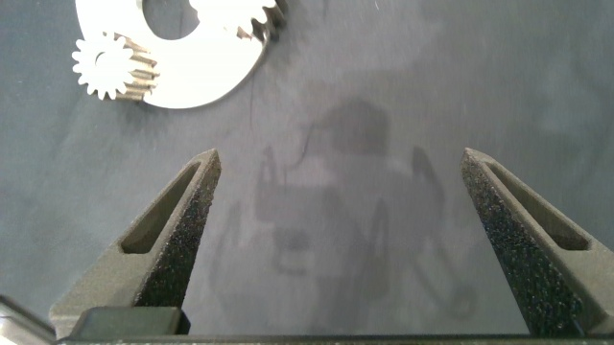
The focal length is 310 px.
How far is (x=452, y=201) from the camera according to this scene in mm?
214

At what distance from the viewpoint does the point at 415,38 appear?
7.83 inches

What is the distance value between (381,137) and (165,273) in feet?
0.544

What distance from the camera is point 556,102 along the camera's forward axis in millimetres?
195

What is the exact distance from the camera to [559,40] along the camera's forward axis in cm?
19.0

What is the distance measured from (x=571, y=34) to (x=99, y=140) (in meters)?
0.330

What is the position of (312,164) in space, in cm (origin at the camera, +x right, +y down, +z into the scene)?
(0.1, -0.6, 22.1)

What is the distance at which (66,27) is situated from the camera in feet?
0.740

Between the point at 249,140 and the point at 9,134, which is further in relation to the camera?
the point at 9,134

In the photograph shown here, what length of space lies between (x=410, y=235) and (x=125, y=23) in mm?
246

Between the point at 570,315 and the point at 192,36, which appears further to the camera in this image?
the point at 192,36

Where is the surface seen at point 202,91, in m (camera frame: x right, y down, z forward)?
(-0.075, -0.056, 0.214)

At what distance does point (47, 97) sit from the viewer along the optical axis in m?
0.236

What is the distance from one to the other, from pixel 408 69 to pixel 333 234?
0.408 feet

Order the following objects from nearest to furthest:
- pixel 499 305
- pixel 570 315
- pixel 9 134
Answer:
1. pixel 570 315
2. pixel 499 305
3. pixel 9 134

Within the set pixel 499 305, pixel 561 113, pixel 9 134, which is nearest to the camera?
pixel 561 113

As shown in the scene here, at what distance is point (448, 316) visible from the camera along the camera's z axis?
22.7 cm

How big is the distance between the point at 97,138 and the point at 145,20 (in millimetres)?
96

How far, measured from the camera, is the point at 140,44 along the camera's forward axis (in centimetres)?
20.9

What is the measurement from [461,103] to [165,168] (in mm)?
214

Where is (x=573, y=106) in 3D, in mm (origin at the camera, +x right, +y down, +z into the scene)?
(165, -42, 195)

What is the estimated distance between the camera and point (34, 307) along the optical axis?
0.270m

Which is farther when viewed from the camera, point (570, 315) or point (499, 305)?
point (499, 305)
